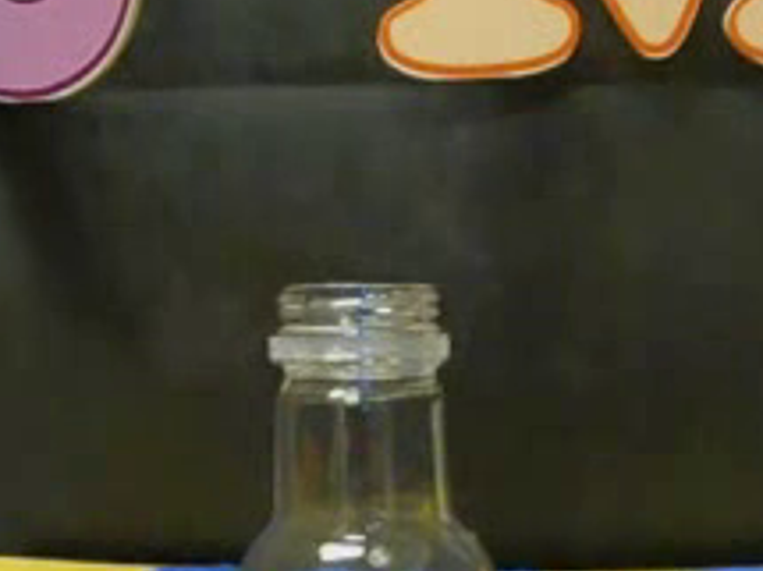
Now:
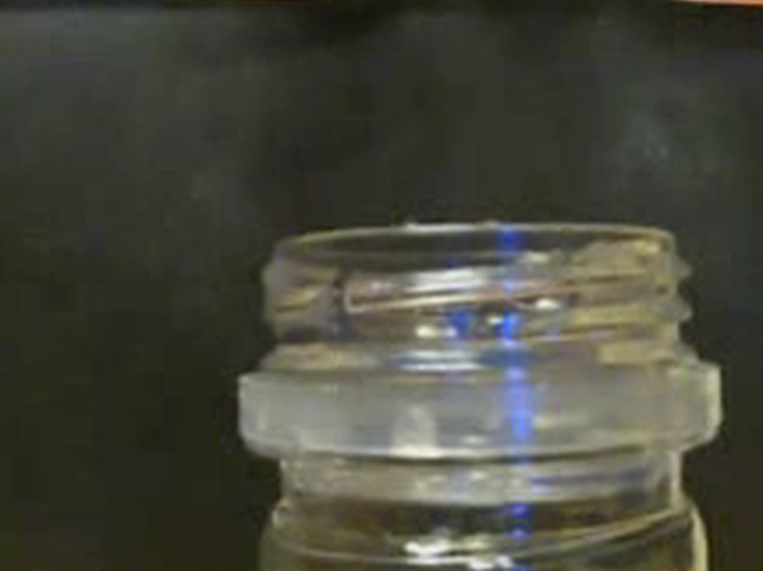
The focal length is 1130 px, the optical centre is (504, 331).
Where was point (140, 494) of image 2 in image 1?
hidden
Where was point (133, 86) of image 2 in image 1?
[374, 142]
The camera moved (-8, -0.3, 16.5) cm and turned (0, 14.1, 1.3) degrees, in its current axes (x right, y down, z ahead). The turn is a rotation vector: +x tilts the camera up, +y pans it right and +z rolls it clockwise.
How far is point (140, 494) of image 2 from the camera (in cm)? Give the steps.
Same point in image 1: hidden, so can't triangulate
Estimated depth ~ 49.5 cm
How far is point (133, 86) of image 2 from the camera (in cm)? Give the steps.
Same point in image 1: (374, 142)
Lens distortion: too large to triangulate
Estimated depth ~ 46.2 cm
